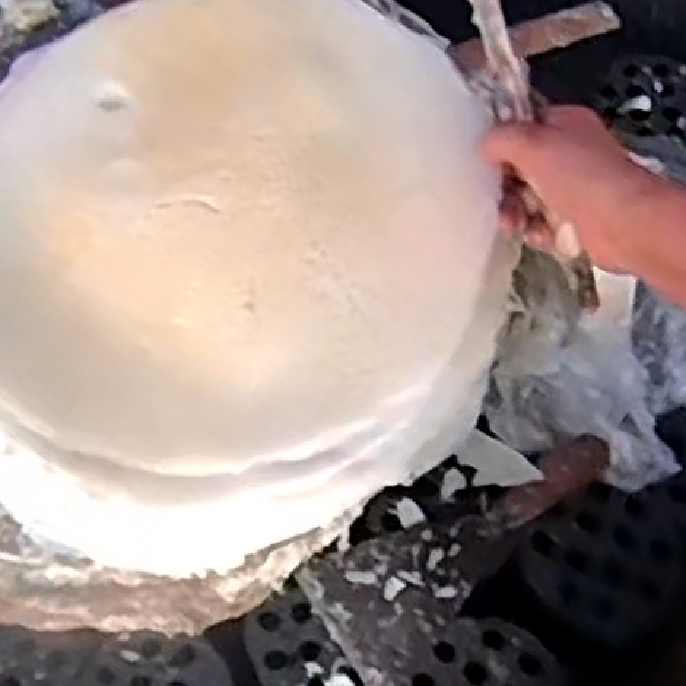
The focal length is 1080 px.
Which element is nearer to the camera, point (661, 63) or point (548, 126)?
point (548, 126)

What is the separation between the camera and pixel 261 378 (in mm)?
601

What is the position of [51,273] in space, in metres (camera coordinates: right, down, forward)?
(-0.169, -0.040, 0.618)

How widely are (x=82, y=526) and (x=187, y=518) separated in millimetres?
58

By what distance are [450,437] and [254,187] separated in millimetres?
185

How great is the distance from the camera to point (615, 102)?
2.794 ft

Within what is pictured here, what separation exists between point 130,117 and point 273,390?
0.201 meters

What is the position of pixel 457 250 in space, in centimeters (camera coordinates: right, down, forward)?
(6.5, -5.3, 61.6)

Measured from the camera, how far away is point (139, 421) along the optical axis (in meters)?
0.585

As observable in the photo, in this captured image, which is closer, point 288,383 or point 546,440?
point 288,383

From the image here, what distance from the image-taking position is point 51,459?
0.563 m

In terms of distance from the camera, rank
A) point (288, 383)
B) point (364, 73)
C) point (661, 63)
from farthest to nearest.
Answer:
point (661, 63) → point (364, 73) → point (288, 383)

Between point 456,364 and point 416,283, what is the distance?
0.051 m

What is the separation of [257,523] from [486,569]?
175 millimetres

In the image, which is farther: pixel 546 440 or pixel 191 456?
pixel 546 440

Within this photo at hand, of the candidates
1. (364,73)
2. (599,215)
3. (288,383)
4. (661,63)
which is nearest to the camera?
(599,215)

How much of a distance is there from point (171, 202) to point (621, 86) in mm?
406

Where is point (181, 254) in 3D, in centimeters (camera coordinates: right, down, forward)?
(-9.4, -5.1, 62.5)

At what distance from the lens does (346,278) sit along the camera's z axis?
24.33 inches

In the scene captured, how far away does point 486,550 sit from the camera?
0.689 metres

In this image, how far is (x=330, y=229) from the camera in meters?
0.626

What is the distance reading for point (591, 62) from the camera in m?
0.858

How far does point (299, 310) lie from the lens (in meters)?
0.613
